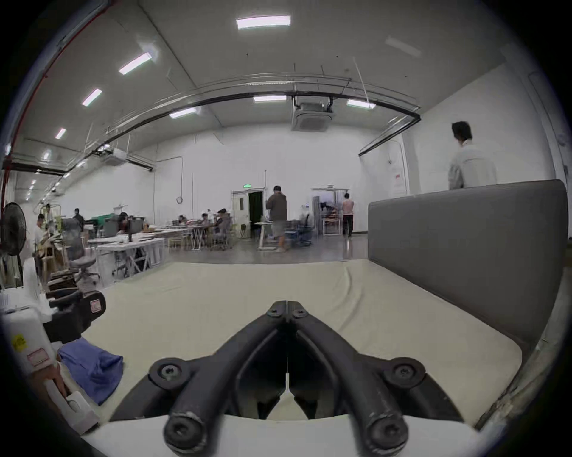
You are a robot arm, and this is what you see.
Of point 204,142 and point 248,106, the one nearer the lens is point 248,106.
Of point 331,270 and point 151,194, the one nearer the lens is point 331,270.
Of point 362,214 and point 274,86, the one nearer the lens is point 274,86.
